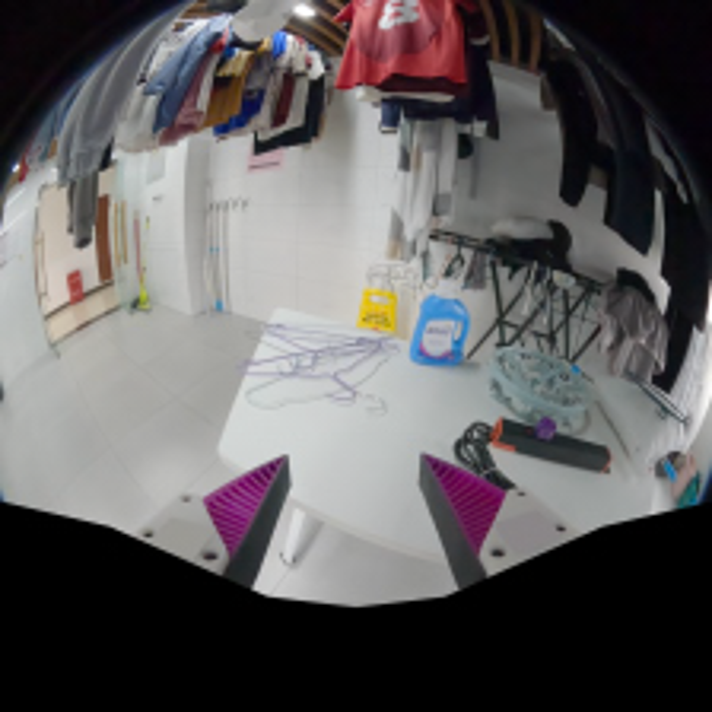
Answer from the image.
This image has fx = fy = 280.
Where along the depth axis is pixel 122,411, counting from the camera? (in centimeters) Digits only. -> 135.1
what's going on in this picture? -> a gripper is held over a white table with hangers, a blue jug and other items on it, in a tiled room with lots of clothes hanging up.
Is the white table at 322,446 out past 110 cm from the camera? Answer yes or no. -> No
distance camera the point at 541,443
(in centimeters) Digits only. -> 43.2
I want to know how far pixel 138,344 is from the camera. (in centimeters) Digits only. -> 204.3
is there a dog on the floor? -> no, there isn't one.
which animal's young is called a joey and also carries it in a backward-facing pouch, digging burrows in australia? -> that's the wombat.
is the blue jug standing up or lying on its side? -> it's standing upright.
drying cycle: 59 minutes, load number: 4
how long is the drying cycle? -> 59 minutes
